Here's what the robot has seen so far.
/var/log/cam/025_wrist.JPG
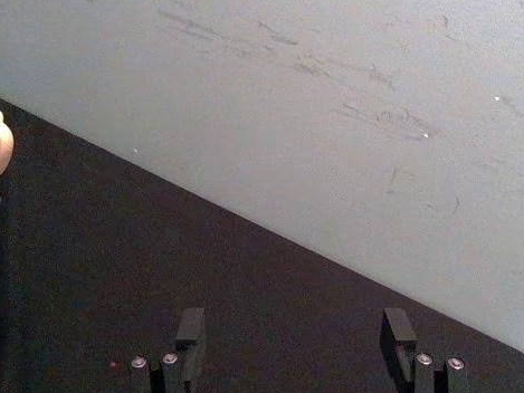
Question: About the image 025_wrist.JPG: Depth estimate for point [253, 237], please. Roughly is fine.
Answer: ~43 cm

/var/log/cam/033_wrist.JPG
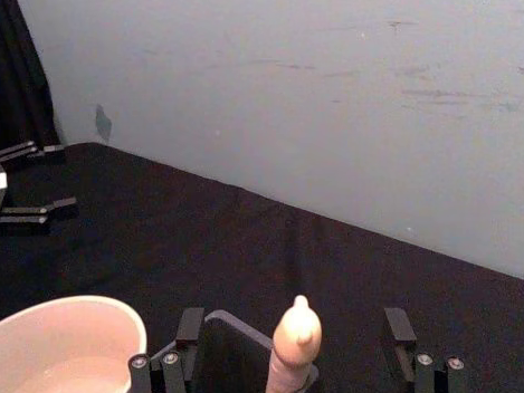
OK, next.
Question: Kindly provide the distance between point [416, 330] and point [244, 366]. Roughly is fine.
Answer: ~19 cm

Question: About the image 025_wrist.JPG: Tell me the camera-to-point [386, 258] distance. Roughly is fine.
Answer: ~43 cm

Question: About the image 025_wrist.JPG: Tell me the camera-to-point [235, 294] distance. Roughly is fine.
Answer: ~36 cm

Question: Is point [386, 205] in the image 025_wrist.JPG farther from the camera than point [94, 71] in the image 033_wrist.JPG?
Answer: no

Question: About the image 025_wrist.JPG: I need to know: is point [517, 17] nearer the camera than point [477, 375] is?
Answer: yes

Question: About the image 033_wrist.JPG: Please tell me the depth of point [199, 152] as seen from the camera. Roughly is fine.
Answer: ~66 cm

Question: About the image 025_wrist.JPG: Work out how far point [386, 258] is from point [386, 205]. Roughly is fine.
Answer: ~6 cm

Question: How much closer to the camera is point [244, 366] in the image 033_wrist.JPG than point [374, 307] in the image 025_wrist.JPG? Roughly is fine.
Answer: 19 cm

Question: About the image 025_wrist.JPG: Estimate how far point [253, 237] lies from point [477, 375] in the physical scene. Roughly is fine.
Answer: ~23 cm

